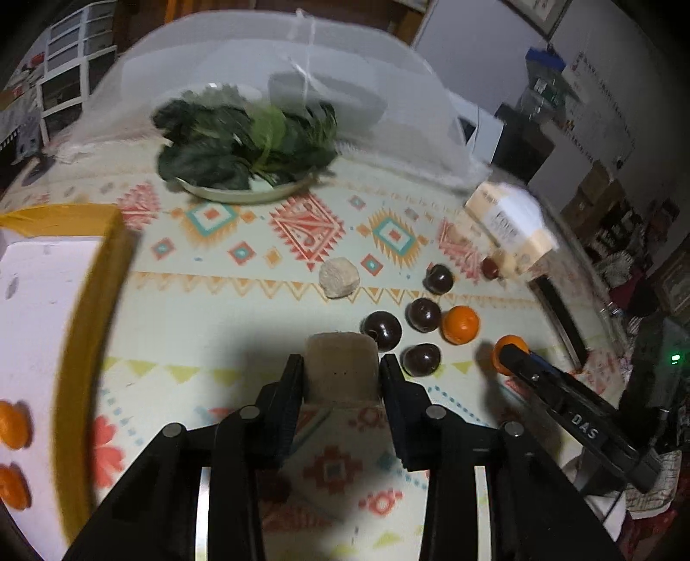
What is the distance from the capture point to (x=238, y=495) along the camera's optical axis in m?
0.046

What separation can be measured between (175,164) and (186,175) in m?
0.015

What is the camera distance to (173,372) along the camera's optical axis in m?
0.138

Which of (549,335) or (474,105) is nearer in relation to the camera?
(549,335)

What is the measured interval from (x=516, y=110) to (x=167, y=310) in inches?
72.92

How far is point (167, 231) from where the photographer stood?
0.626 feet

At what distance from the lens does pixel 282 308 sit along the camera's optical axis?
0.616 ft

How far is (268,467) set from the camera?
0.066m

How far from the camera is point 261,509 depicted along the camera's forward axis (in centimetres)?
10.9

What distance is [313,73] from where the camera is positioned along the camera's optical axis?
335mm

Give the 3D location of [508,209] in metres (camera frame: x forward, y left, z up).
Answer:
(0.308, -0.233, 0.117)

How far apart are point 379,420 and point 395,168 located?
0.329 meters

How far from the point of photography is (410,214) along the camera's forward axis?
0.307 metres

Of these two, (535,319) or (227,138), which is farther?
(535,319)

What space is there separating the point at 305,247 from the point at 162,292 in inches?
4.91

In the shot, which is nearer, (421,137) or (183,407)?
(183,407)

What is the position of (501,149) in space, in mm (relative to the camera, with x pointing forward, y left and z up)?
(1134, -892, 807)

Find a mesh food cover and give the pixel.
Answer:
[302, 86]
